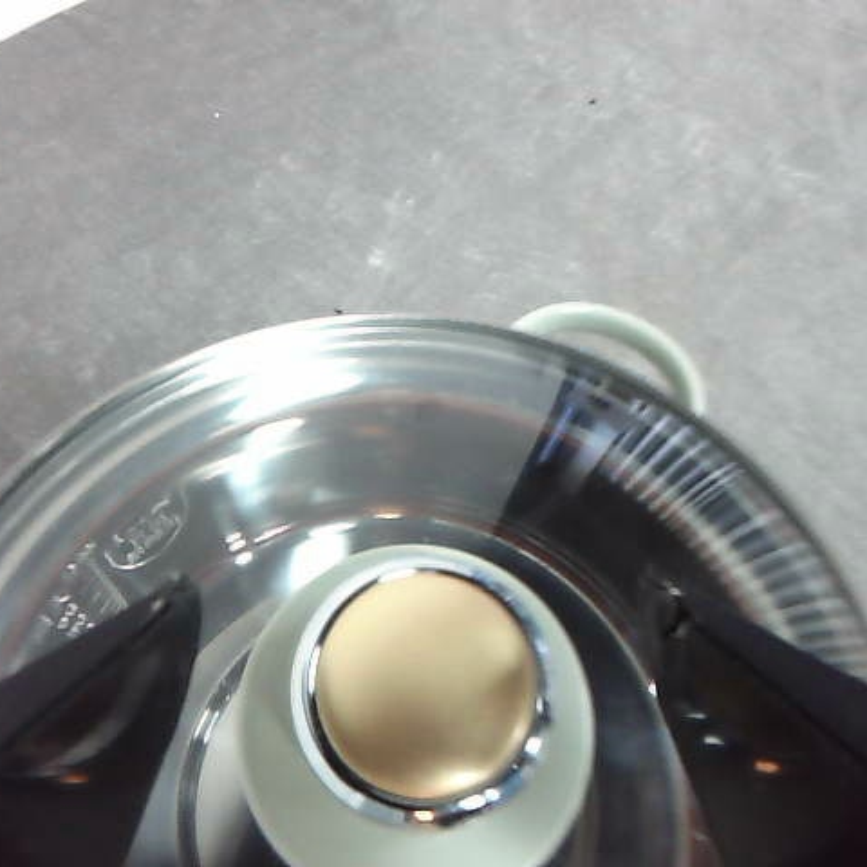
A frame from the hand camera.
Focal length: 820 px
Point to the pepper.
I can't find the pepper in this picture.

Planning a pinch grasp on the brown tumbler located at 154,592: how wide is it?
I can't find the brown tumbler in this picture.

